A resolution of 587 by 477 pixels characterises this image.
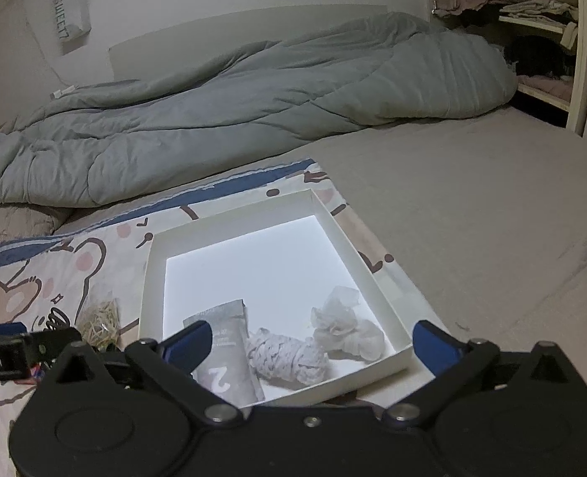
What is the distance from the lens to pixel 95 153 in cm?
68.4

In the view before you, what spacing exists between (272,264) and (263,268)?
14 millimetres

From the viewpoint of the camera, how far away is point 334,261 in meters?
0.428

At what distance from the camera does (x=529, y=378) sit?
0.056 metres

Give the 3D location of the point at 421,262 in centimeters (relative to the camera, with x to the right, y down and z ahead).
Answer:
(18.1, 3.3, 41.6)

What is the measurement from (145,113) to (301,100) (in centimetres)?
43.8

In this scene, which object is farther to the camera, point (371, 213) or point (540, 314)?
point (371, 213)

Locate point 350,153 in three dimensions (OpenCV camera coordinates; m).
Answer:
(0.132, -0.199, 0.707)

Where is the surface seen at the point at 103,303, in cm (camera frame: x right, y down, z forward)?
(-30.3, 10.0, 42.1)

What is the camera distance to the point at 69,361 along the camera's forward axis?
2.64 inches

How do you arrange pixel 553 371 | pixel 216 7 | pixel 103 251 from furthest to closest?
1. pixel 216 7
2. pixel 103 251
3. pixel 553 371

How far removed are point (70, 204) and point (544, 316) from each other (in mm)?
987

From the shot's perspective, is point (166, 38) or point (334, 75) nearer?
point (334, 75)

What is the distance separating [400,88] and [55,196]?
96.8 cm

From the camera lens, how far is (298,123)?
74.8cm

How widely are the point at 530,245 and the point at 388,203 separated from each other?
26.1 cm

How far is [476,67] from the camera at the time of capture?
0.788 metres

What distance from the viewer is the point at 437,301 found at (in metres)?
0.357

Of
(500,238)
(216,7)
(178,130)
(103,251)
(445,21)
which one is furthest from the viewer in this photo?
(445,21)

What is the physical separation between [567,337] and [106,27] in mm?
1536

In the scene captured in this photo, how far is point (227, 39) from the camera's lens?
3.314 feet

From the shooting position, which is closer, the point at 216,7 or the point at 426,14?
the point at 216,7

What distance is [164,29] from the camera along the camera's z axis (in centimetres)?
91.6
